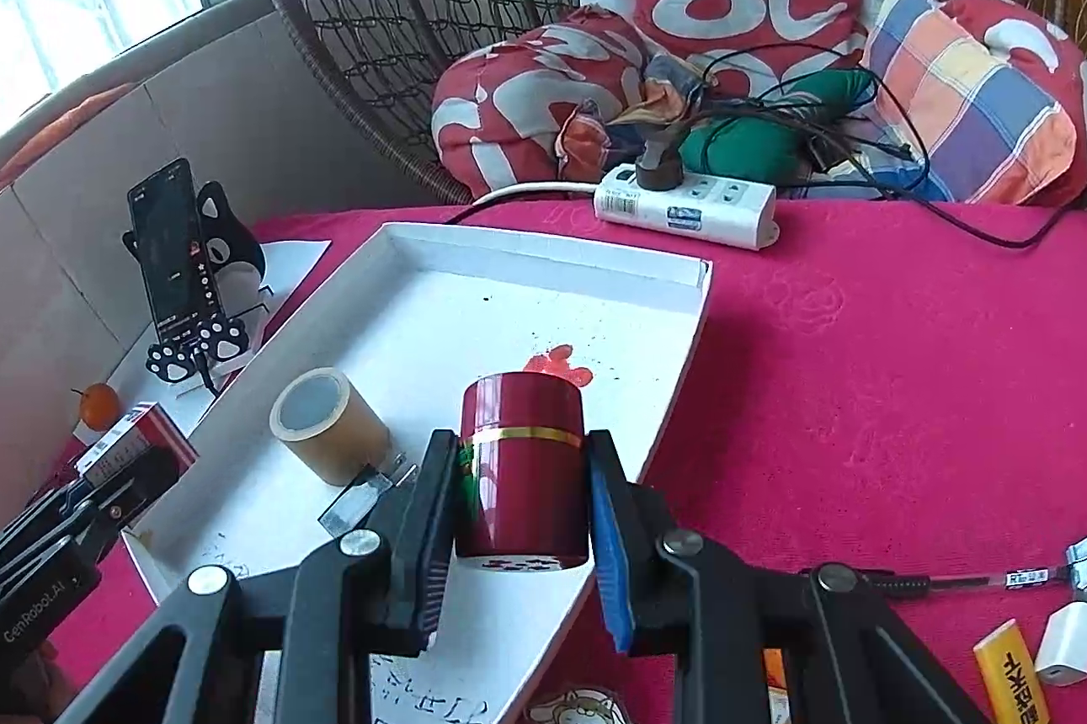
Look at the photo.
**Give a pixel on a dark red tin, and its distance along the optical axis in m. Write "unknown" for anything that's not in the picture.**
(520, 463), 0.10m

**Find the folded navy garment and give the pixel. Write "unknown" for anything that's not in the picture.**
unknown

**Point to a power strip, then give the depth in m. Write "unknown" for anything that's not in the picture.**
(684, 204), 0.33m

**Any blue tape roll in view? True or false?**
False

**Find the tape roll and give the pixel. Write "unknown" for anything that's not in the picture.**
(327, 427)

